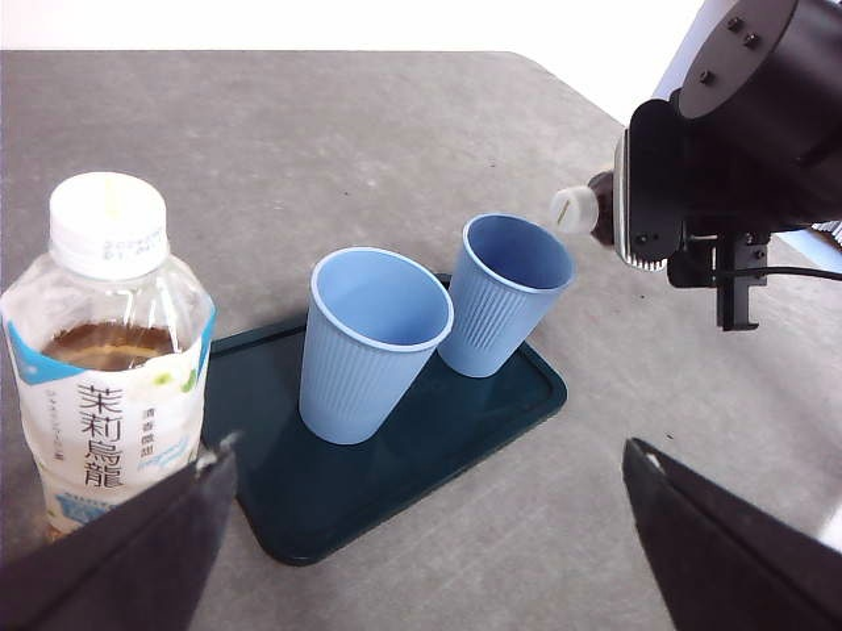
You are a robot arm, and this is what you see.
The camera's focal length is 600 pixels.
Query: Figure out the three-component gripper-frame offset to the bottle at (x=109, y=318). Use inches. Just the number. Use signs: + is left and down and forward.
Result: (3.9, -0.2, 2.7)
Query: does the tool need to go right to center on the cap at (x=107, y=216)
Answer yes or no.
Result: No
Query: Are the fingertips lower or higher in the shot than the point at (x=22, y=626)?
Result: Higher
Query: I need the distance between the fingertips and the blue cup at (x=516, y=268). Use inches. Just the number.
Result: 13.8
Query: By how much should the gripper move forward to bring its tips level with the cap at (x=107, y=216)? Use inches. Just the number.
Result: 2.6
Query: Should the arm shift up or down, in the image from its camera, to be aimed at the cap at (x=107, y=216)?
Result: up
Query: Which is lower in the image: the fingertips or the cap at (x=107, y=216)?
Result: The fingertips
